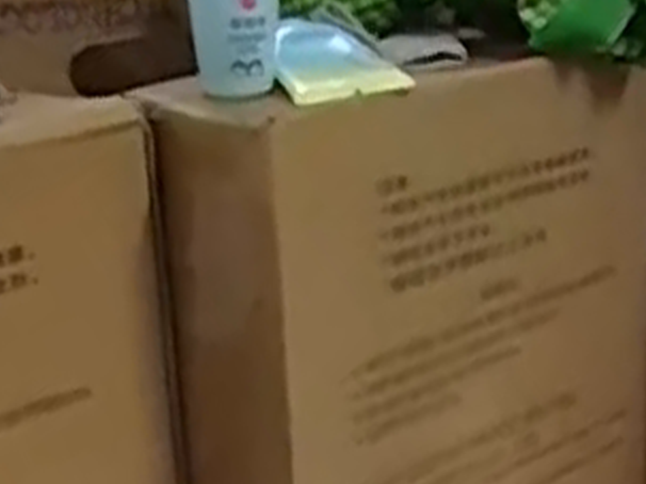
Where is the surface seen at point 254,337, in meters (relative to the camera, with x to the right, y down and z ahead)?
(-0.030, 0.042, 0.635)

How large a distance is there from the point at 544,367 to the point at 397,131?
0.18 meters

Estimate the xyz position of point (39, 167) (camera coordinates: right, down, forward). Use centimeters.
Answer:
(-11.8, -3.1, 59.2)

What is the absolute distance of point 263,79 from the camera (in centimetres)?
64.6

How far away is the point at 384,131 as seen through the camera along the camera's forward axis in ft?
2.06

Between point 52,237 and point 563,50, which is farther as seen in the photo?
point 563,50

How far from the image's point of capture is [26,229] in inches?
23.12

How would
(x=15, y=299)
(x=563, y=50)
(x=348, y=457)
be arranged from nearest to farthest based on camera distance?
(x=15, y=299)
(x=348, y=457)
(x=563, y=50)

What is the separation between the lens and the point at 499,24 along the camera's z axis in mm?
763

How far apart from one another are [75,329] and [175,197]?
0.07 meters

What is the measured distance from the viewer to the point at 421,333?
0.67 metres

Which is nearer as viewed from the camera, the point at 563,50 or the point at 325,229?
the point at 325,229

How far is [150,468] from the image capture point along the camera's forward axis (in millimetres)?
643

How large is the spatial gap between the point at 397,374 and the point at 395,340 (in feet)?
0.06

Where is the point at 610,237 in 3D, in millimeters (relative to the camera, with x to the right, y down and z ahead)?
(153, -2, 764)

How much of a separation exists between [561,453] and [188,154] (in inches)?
10.64

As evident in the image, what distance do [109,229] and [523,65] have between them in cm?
22.6

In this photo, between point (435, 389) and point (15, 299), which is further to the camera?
point (435, 389)

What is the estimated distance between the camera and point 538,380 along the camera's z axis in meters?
0.74

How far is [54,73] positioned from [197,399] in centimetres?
23.7

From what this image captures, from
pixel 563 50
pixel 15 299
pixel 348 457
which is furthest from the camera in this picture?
pixel 563 50

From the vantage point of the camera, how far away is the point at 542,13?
0.69 m

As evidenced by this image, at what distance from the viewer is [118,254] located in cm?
61.9
